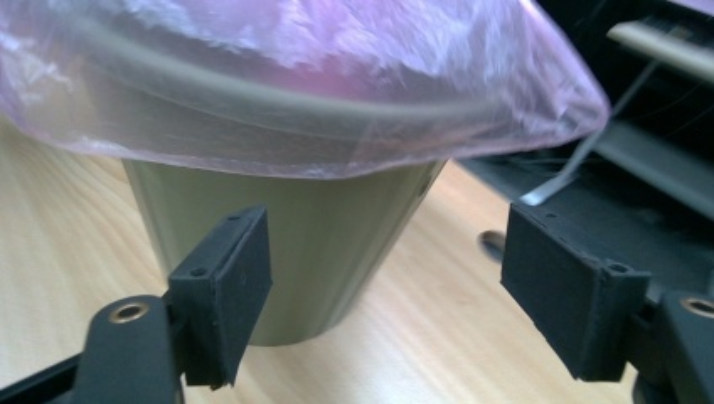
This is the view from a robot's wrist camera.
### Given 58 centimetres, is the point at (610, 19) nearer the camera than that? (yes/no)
No.

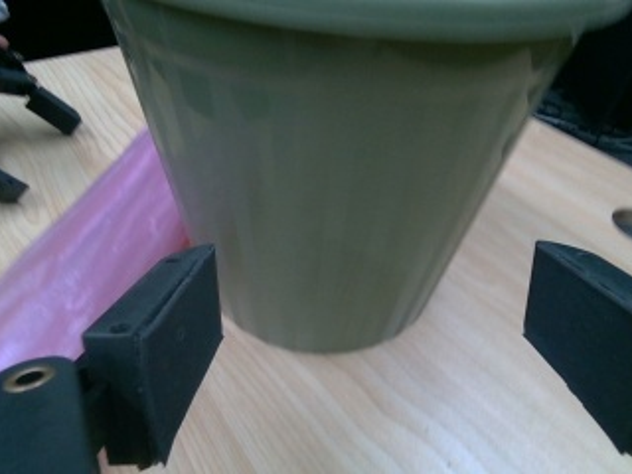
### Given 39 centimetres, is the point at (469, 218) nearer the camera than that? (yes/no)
Yes.

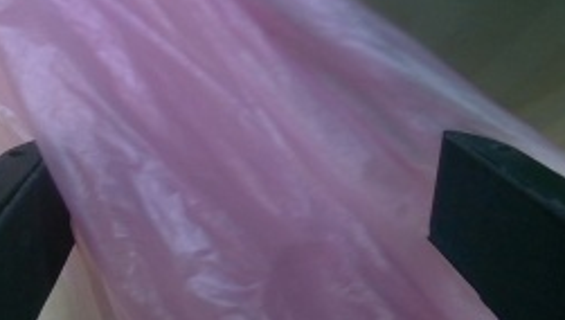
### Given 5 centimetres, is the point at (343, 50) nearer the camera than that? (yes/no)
No.

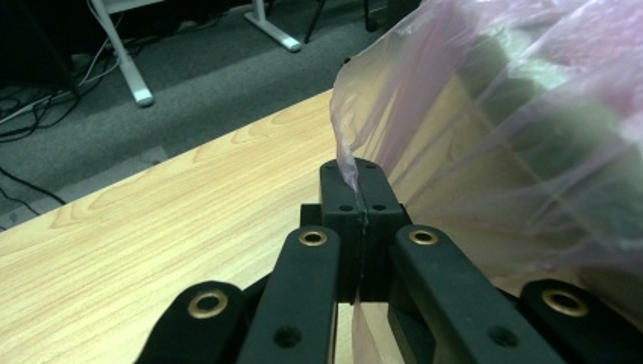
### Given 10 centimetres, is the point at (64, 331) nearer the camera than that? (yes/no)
No.

